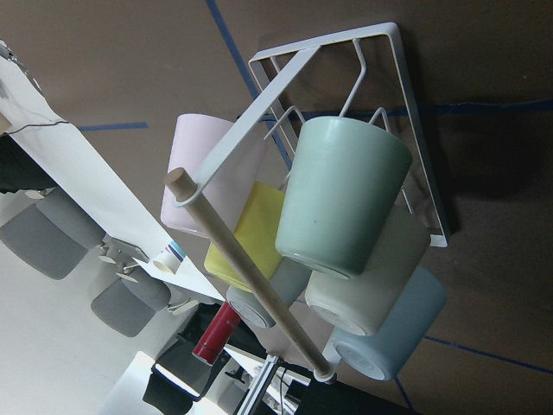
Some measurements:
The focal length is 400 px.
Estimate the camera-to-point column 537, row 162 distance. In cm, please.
about 29.9 cm

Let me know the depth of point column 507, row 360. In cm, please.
about 53.2 cm

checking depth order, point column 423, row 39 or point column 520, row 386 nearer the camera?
point column 423, row 39

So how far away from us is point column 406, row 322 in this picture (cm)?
about 31.2 cm

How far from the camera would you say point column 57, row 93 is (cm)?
about 60.0 cm

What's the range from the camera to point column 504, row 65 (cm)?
about 26.1 cm

